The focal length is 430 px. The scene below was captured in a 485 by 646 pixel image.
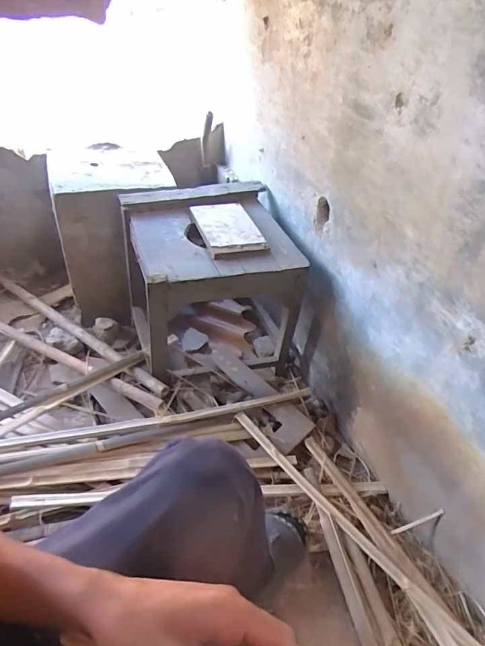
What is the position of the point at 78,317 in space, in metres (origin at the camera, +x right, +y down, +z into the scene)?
(-0.579, -0.018, 1.500)

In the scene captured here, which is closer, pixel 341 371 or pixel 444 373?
pixel 444 373

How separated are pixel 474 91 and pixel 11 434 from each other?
3.888 ft

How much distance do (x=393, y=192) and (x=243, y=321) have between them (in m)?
0.76

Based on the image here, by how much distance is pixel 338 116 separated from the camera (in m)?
0.96

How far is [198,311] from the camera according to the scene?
1.51m

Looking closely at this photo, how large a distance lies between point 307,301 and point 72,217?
74.8cm

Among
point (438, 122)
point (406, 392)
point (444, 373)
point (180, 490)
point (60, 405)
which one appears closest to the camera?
point (180, 490)

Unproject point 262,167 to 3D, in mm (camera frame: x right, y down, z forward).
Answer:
(65, -497, 1362)

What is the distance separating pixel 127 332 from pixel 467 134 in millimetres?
1155

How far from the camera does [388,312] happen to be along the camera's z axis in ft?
3.08

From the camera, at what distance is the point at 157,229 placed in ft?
3.85

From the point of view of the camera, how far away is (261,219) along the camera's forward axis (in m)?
1.25

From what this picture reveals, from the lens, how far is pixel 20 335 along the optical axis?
135.3 centimetres

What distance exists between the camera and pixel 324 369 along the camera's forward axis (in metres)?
1.23

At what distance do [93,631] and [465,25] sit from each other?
0.87m

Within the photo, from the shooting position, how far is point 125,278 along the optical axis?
1.40m

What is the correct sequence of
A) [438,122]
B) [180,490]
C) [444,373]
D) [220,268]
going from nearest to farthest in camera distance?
[180,490] < [438,122] < [444,373] < [220,268]

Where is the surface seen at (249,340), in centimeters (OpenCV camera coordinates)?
(2.6, 6.0, 149.6)

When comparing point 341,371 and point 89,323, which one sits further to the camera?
point 89,323

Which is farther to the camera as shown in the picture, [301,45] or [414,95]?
[301,45]

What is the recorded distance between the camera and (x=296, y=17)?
1131mm

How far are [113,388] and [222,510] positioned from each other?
2.660 feet
